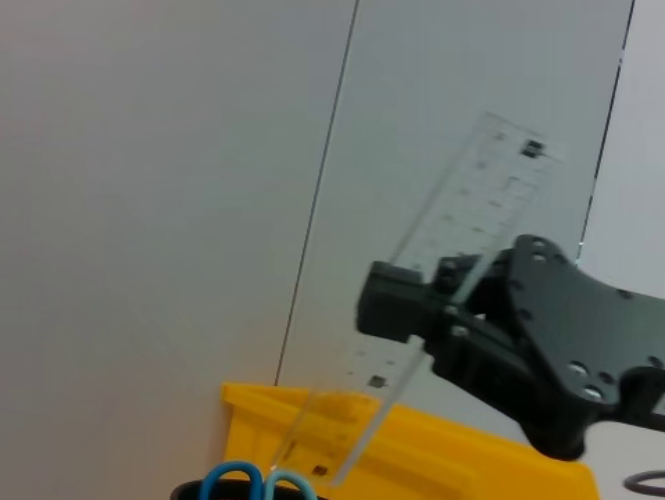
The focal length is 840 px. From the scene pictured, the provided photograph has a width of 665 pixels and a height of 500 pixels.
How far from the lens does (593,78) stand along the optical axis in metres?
0.854

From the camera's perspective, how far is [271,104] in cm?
52.6

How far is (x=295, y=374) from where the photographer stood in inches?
22.61

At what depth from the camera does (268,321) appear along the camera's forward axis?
54.7 centimetres

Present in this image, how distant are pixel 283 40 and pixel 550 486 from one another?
0.317 metres

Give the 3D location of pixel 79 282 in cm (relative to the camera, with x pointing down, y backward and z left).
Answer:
(1.7, -43.8, 13.2)

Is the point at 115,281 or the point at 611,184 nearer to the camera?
the point at 115,281

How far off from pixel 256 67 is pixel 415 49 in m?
0.163

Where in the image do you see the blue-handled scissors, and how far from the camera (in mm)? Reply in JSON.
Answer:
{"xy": [261, 495], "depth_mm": 341}

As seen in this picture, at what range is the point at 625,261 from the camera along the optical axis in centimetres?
85.3

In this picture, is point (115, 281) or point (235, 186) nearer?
point (115, 281)

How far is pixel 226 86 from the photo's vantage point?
49.6 cm

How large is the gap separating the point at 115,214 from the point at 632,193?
58.4 cm

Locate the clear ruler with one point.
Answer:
[475,207]

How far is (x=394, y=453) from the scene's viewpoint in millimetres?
432

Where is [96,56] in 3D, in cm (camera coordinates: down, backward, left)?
(-9.8, -43.0, 11.9)

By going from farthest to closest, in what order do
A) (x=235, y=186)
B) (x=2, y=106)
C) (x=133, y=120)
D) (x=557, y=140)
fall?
(x=557, y=140) → (x=235, y=186) → (x=133, y=120) → (x=2, y=106)

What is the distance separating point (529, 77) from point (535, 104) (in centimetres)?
2.8

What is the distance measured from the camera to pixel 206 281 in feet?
1.648
